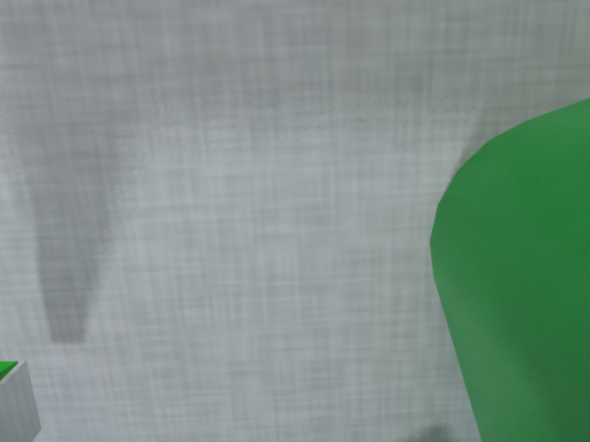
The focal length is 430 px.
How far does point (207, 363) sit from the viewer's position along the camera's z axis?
9.1cm

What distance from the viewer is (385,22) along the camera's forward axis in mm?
73

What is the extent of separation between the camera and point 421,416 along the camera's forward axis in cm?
9.6

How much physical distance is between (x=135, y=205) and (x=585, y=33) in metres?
0.087

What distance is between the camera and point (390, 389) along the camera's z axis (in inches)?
3.69

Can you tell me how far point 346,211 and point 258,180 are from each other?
0.059 feet

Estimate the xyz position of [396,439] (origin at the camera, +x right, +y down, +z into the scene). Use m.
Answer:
(0.023, 0.050, 0.097)

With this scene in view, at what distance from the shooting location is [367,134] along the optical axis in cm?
7.9

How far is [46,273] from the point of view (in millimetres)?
85

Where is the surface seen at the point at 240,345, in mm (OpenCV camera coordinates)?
(-12, 26, 90)

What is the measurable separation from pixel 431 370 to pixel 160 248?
0.063 metres

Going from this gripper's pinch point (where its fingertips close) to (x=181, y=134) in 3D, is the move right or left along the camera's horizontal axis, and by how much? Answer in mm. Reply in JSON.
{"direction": "left", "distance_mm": 20}

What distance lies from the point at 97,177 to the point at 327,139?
0.044m

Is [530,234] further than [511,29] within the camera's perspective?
No

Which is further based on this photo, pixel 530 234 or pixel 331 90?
pixel 331 90

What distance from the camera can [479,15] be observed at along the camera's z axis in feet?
0.241

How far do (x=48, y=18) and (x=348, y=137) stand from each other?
0.055 m

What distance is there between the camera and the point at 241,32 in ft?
0.241

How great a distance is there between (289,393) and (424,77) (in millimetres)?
70

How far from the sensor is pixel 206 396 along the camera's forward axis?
9.3 cm

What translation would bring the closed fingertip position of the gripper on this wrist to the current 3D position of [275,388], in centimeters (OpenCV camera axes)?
(-0.3, 0.6, 1.5)

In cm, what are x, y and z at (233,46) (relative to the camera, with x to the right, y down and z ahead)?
(-1.1, -3.0, 7.4)

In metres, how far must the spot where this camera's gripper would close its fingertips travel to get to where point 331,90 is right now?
0.054
